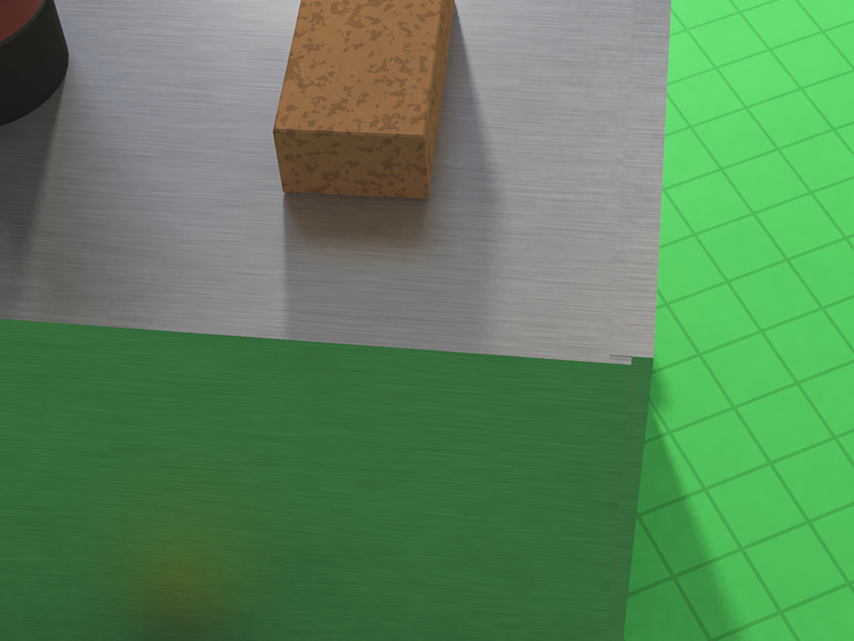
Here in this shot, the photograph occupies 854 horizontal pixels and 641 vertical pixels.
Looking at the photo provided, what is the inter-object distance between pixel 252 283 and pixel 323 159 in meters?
0.056

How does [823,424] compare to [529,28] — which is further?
[823,424]

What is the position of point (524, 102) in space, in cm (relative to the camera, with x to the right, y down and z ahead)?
(4.1, -9.0, 68.8)

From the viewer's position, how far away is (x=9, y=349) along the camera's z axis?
0.647 metres

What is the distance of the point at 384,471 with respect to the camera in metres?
0.685

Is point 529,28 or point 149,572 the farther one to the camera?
point 149,572

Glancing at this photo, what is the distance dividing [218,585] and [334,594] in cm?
5.6

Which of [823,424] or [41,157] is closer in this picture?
[41,157]

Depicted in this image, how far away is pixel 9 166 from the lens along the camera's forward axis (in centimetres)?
67.9

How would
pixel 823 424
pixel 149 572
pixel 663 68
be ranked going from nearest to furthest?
pixel 663 68 < pixel 149 572 < pixel 823 424

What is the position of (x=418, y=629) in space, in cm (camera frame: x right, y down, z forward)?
(-0.4, 14.9, 79.6)

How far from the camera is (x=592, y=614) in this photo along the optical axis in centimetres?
76.1

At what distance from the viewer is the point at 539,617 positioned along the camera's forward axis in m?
0.771

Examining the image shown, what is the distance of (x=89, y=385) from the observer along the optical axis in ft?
2.166

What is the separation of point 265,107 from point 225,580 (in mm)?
231

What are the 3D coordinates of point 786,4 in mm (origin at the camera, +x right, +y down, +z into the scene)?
(264, -232, 1214)

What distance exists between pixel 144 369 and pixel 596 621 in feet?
0.834

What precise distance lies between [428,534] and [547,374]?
0.448 feet

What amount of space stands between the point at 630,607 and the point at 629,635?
0.018 meters

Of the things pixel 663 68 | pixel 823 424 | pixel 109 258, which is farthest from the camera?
pixel 823 424

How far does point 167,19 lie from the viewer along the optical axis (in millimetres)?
729

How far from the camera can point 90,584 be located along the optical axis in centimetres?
80.0

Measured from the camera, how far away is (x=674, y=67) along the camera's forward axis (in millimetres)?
1180
